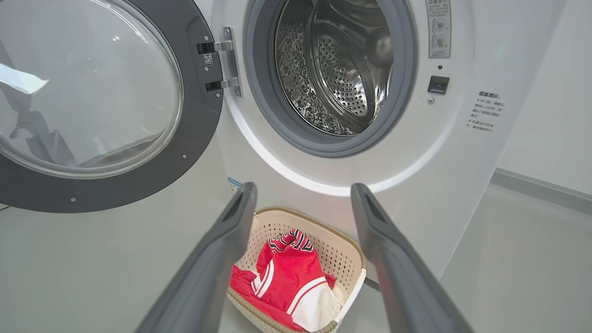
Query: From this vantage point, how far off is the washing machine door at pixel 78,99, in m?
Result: 0.341 m
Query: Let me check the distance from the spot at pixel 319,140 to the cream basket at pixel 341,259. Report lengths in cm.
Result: 23.5 cm
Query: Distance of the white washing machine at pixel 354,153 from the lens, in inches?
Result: 15.7 in
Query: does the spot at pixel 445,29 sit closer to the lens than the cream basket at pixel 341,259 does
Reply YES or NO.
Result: YES
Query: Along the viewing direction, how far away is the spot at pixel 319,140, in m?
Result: 0.447 m
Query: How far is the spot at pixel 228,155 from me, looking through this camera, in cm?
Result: 58.6 cm
